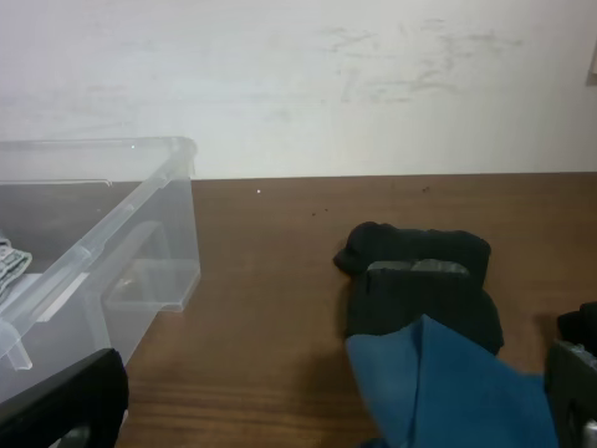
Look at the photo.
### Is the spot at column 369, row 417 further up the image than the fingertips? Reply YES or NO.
NO.

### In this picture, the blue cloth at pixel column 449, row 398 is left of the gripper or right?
The blue cloth at pixel column 449, row 398? right.

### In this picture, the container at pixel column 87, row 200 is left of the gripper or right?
The container at pixel column 87, row 200? left.

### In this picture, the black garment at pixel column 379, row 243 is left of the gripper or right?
The black garment at pixel column 379, row 243? right.

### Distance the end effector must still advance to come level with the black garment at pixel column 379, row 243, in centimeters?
Something like 28.7cm.

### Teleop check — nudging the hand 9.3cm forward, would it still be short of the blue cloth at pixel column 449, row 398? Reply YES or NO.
NO.

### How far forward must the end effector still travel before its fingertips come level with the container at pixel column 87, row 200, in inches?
12.2in forward.

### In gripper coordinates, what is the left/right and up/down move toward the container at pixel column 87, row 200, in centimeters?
To line the gripper up with the container at pixel column 87, row 200 in its own frame, it should move 23.7cm left and 7.9cm down.

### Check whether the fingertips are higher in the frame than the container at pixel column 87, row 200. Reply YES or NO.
NO.

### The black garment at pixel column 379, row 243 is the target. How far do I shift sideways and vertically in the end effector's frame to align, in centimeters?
The gripper should go 6.0cm right and 11.5cm down.

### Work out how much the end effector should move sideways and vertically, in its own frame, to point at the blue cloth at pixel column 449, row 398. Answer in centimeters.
It's 6.5cm right and 9.1cm down in the gripper's frame.

